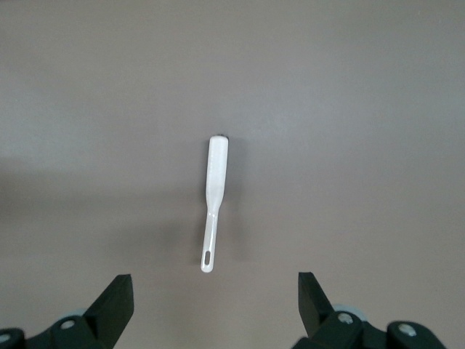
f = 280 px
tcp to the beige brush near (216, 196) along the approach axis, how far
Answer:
Roughly 41.8 centimeters.
